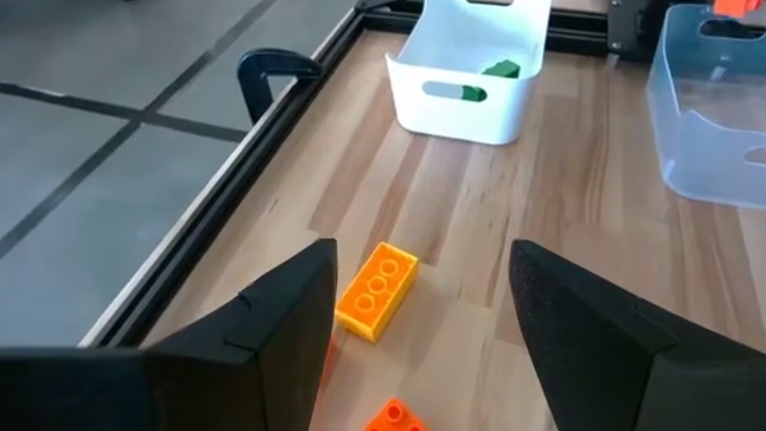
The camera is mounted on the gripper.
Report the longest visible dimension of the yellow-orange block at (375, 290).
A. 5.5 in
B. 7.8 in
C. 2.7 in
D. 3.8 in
C
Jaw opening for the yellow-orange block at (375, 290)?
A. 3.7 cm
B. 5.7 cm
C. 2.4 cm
A
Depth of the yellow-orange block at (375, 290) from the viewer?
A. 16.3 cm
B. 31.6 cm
B
